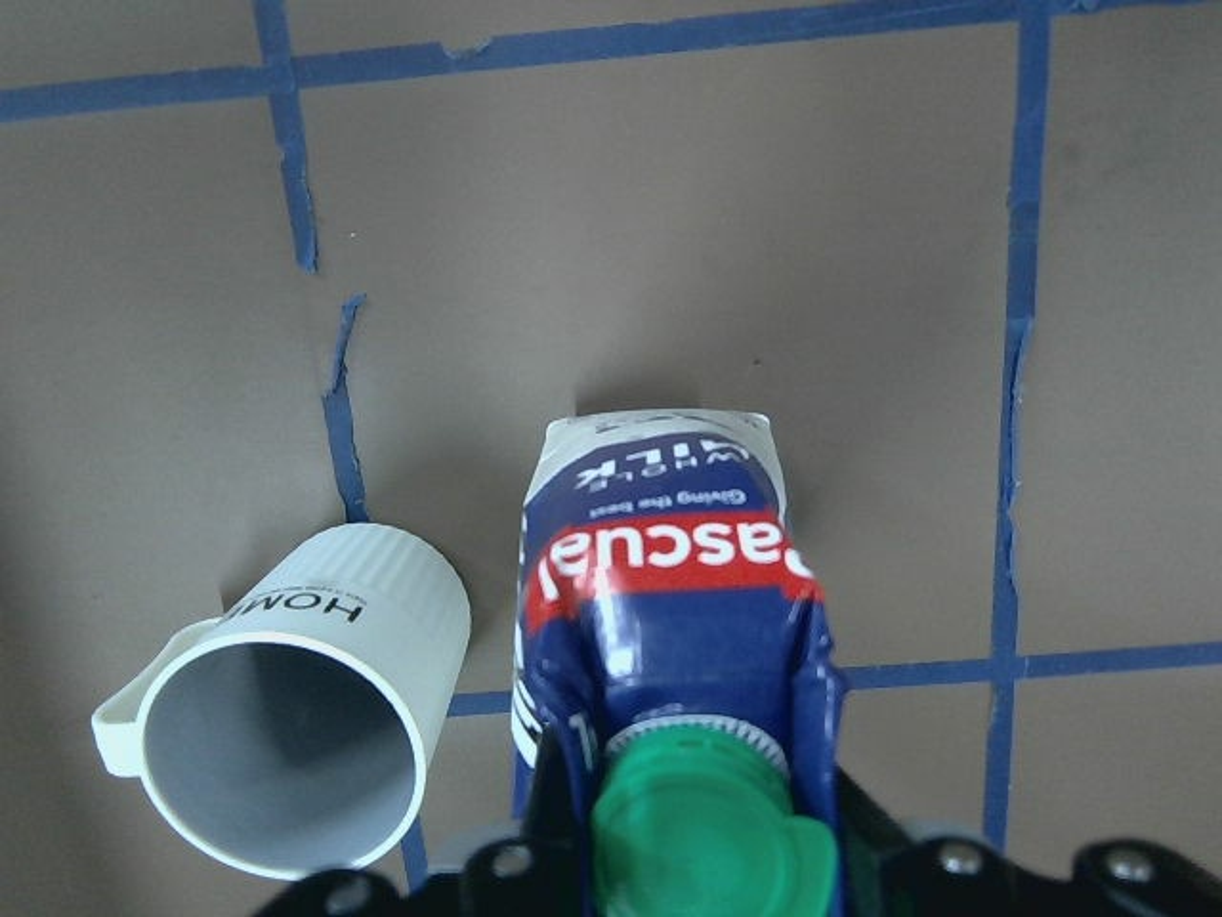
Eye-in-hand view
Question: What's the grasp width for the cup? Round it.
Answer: 8 centimetres

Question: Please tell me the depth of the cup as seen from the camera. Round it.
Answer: 31 centimetres

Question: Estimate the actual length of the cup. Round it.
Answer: 12 centimetres

